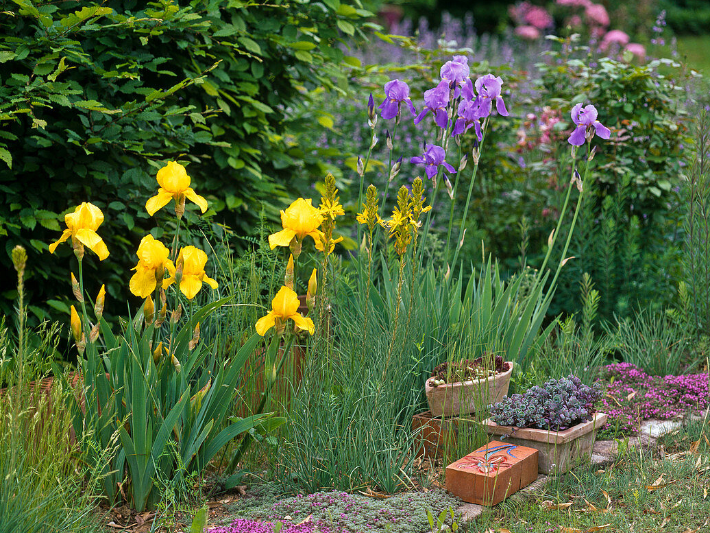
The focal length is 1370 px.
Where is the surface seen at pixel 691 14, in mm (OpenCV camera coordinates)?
(9246, -6918, 37737)

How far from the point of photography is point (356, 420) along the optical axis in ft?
16.0

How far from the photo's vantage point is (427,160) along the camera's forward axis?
614cm

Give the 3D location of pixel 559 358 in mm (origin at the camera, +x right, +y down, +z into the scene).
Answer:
(950, 426, 6371)

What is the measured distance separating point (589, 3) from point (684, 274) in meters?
21.5

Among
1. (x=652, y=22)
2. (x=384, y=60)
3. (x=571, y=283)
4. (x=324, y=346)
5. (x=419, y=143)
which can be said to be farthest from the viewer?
(x=652, y=22)

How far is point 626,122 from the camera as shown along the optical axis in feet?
29.6

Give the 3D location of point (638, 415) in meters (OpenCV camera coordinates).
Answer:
(1.26, 0.66, 6.13)

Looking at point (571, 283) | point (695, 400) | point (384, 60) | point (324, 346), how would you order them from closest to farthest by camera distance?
point (324, 346)
point (695, 400)
point (571, 283)
point (384, 60)

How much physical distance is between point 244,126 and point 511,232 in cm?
314

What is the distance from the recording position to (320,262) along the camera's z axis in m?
6.45

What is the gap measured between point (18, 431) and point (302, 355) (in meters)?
2.44

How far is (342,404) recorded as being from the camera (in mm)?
5012

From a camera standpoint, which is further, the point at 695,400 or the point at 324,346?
the point at 695,400

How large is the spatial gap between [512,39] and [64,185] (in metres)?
23.4

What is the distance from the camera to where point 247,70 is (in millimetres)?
7905

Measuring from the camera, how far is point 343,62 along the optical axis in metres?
8.52

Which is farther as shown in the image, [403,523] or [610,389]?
[610,389]

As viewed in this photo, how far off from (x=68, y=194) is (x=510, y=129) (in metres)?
4.74

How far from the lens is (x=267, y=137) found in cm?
791

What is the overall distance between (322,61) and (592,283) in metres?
2.04

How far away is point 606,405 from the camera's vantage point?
6246mm

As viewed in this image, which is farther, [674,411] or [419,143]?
[419,143]
